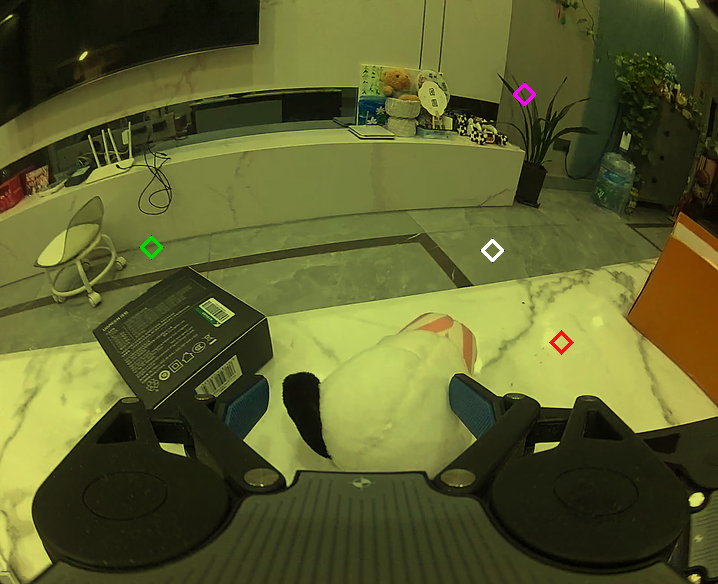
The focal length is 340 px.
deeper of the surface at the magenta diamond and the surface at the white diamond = surface at the magenta diamond
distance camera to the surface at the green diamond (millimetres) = 1102
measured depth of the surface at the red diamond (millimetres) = 273
